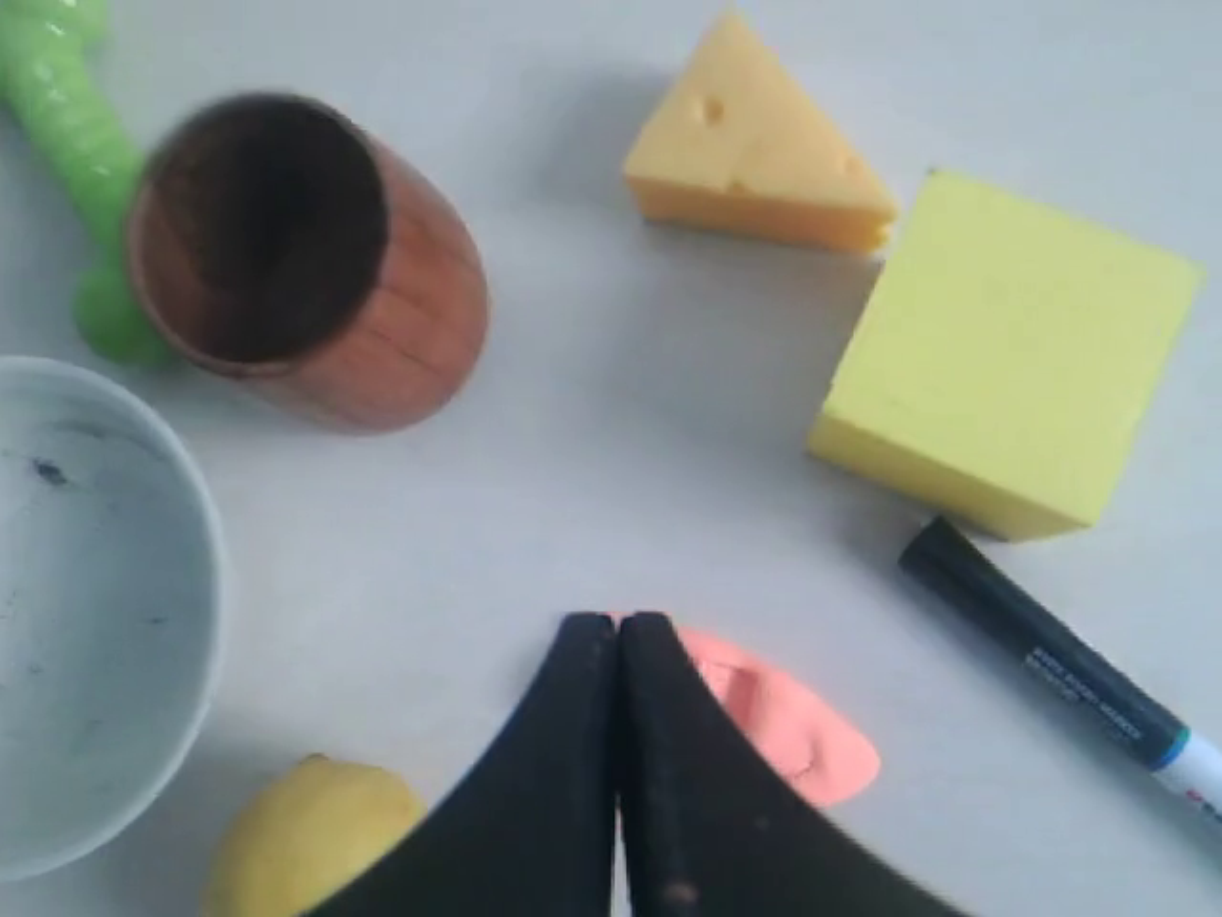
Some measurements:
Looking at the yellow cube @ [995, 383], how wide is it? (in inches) approximately 2.4in
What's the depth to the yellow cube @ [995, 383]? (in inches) approximately 8.0in
